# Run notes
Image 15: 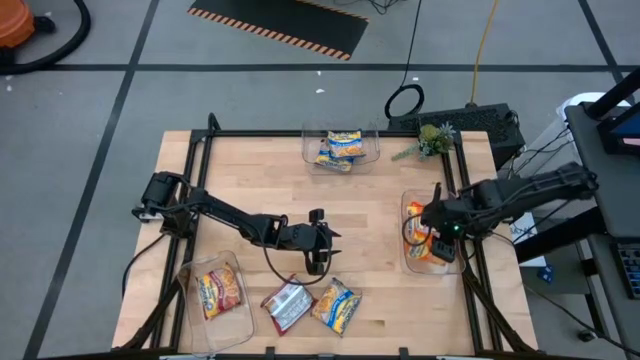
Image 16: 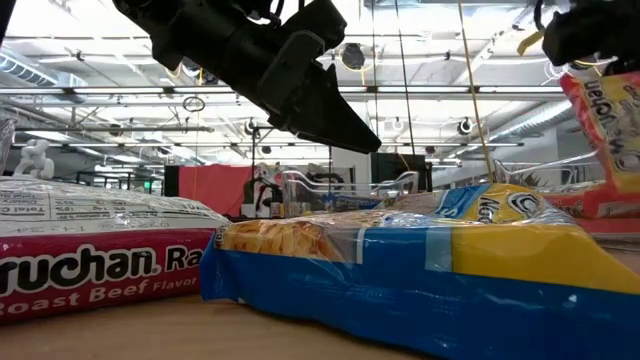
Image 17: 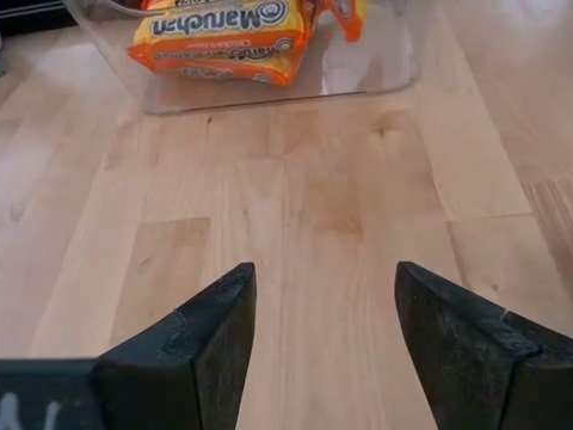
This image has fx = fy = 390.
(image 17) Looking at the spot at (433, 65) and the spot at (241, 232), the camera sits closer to the spot at (241, 232).
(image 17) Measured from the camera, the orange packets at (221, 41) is 26.9 cm away.
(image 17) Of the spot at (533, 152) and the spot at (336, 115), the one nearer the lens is the spot at (533, 152).
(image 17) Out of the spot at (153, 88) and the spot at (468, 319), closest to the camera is the spot at (468, 319).
